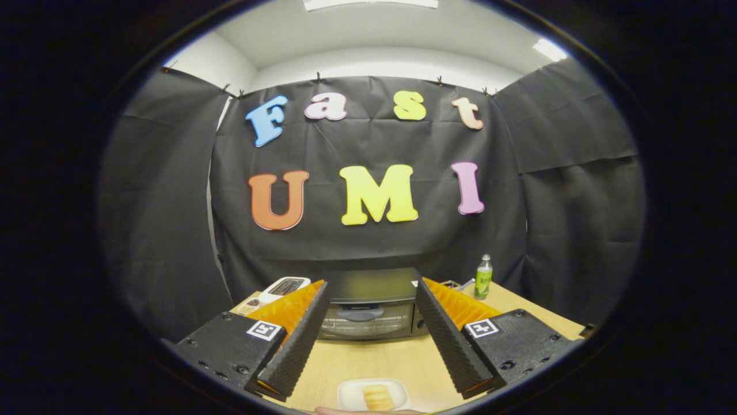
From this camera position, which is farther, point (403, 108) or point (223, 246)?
point (403, 108)

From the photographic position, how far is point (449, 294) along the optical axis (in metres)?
0.111

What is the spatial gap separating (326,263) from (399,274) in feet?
1.132

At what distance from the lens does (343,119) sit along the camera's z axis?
83.6cm

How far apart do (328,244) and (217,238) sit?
62.2 cm

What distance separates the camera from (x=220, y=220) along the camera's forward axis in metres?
0.697

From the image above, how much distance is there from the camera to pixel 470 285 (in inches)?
27.74

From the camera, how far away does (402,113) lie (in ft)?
2.833

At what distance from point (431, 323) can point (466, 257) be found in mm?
892

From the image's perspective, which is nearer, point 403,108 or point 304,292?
point 304,292

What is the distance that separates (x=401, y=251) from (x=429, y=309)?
71.3 centimetres

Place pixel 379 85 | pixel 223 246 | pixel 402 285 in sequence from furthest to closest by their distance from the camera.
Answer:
pixel 379 85 → pixel 223 246 → pixel 402 285

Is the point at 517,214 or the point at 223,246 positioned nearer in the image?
the point at 223,246

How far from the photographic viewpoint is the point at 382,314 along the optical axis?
1.256ft

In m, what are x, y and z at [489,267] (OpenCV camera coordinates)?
(0.421, 0.239, 0.551)

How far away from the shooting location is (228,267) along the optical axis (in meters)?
0.700

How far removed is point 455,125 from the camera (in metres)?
0.882

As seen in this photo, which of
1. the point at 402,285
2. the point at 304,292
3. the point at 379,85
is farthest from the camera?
the point at 379,85

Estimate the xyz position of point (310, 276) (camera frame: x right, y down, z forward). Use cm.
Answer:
(-28.7, 34.2, 75.2)

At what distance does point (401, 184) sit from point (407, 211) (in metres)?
0.146

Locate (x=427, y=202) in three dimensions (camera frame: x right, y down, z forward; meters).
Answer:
(0.251, -0.043, 0.842)

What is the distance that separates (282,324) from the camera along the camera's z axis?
7.2cm

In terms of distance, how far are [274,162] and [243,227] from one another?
0.396 meters
